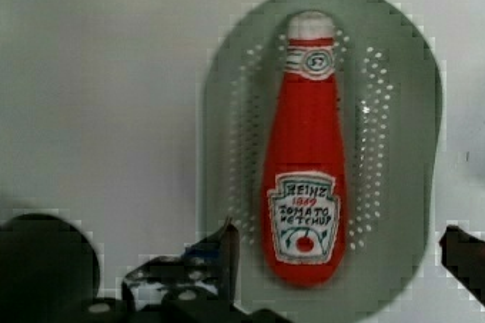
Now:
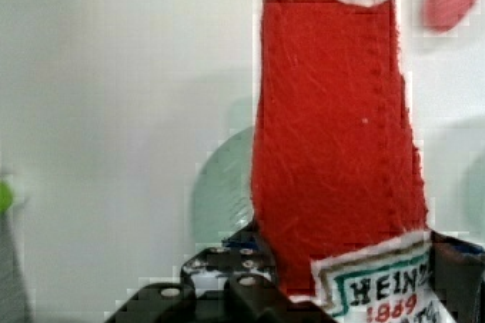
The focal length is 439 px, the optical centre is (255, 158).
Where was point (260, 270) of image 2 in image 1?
on the gripper
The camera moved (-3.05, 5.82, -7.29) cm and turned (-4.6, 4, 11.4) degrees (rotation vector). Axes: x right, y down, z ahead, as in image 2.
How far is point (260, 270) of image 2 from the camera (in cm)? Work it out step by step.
In image 1: it moves with the camera, so can't triangulate
Depth by eye ≈ 11.8 cm
